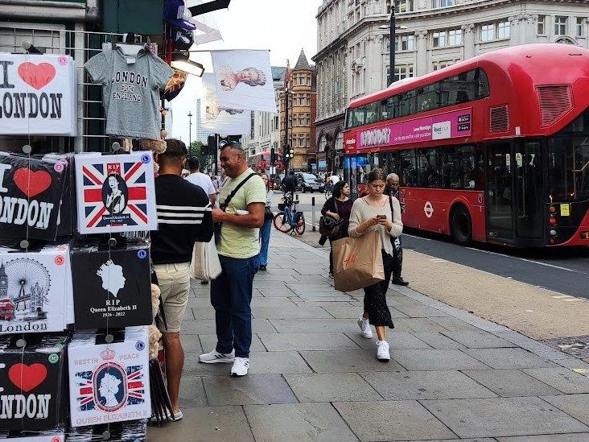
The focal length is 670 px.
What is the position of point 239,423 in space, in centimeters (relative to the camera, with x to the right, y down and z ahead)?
(-36, 133, 438)

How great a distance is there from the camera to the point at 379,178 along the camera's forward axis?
644cm

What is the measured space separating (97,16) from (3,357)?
2345 millimetres

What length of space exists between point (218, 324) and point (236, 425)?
156cm

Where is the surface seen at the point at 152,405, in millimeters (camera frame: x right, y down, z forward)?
(-919, 1193, 4274)

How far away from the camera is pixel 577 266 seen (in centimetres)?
1343

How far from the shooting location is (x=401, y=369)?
583 centimetres

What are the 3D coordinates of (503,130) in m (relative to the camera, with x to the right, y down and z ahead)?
(4.50, -1.95, 14.70)

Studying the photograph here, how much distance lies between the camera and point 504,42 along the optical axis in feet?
198

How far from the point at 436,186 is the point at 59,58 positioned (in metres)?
15.0

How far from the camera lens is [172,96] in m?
11.6

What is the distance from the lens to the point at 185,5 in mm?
8798

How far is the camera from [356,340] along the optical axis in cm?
685

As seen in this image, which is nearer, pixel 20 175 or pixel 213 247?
pixel 20 175

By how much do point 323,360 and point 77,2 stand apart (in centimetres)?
360

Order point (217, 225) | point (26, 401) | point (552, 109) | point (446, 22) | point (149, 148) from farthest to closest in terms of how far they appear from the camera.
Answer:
point (446, 22), point (552, 109), point (217, 225), point (149, 148), point (26, 401)

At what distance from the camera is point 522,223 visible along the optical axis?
1425 cm

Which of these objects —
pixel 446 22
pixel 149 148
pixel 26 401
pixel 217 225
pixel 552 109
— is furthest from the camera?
pixel 446 22

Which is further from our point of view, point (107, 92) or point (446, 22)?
point (446, 22)

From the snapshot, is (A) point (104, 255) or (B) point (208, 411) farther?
(B) point (208, 411)

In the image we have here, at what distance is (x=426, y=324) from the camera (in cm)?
765

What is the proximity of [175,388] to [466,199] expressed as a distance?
1294 cm

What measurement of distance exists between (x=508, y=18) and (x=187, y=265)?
2419 inches
